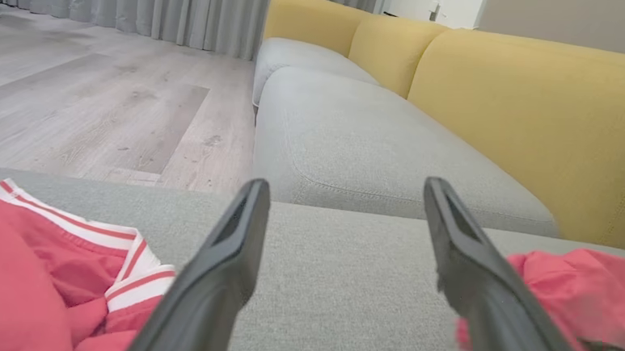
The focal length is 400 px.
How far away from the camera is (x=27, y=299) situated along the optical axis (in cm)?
18.9

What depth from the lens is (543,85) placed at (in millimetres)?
907

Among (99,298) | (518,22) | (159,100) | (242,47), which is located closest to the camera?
(99,298)

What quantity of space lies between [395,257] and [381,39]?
1913 mm

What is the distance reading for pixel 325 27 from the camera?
8.726ft

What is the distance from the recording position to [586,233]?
2.404ft

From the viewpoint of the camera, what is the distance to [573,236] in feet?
2.471

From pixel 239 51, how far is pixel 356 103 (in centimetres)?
265.4

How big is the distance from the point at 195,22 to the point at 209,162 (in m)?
2.410

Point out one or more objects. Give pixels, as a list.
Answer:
- jersey [586, 295]

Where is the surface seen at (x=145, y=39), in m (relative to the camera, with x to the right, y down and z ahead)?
(-1.328, -1.092, 3.203)

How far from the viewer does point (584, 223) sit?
2.421ft

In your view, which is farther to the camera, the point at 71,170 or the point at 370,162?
the point at 71,170

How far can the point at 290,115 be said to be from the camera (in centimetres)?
91.1

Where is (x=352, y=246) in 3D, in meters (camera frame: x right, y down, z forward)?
(0.039, 0.069, 0.382)

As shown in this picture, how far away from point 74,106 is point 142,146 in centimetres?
42.6

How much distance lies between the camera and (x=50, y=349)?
173mm

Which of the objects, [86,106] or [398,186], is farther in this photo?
[86,106]
